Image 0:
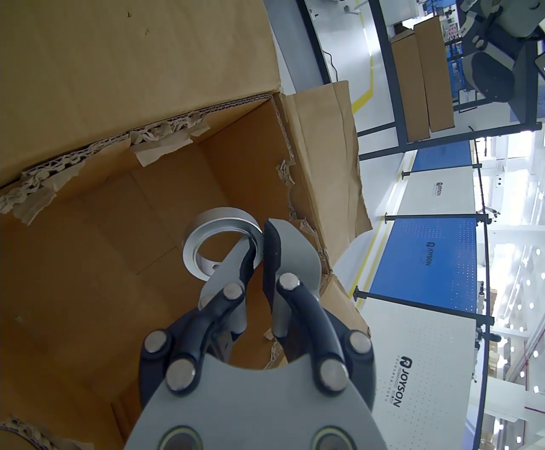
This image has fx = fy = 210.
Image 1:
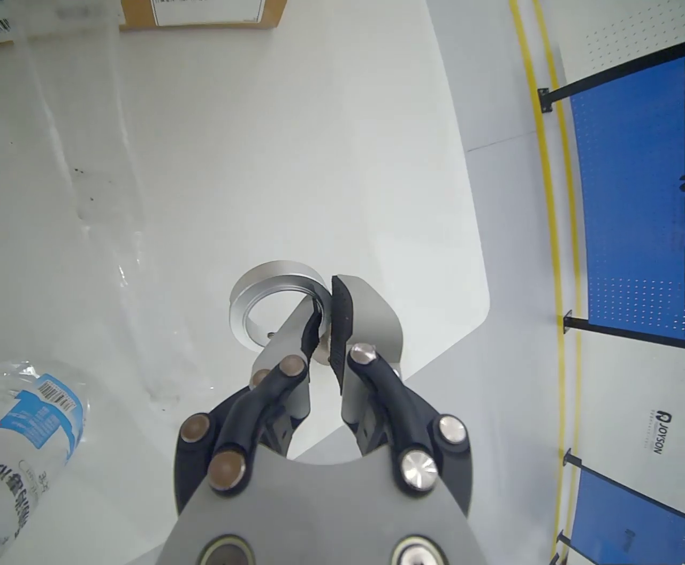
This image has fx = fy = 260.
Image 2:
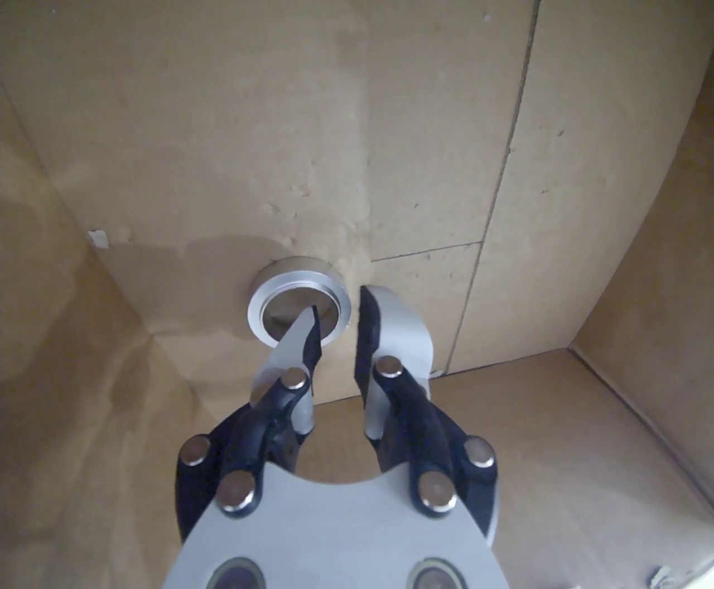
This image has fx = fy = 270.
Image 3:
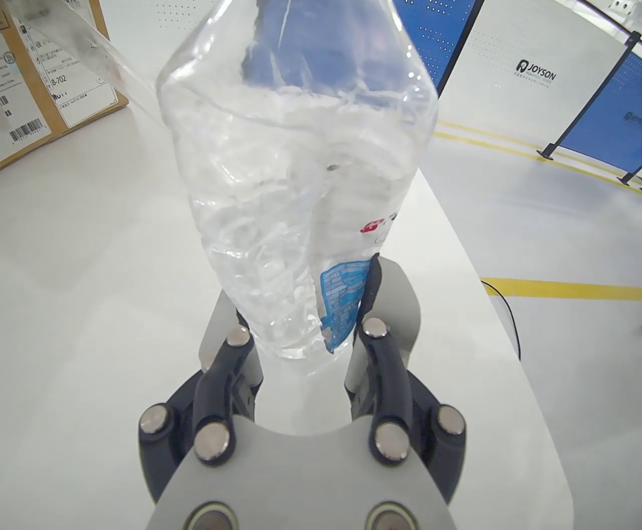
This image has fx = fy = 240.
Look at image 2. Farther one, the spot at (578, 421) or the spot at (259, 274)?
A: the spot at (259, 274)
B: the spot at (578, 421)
B

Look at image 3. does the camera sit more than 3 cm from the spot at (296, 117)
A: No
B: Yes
B

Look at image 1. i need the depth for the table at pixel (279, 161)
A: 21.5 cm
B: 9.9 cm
A

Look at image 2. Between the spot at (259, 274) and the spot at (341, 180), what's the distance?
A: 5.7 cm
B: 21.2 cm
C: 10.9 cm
A

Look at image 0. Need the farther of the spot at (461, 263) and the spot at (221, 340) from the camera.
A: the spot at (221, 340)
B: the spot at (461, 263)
B

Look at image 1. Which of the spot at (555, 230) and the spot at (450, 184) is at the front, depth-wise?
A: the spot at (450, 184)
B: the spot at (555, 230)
A

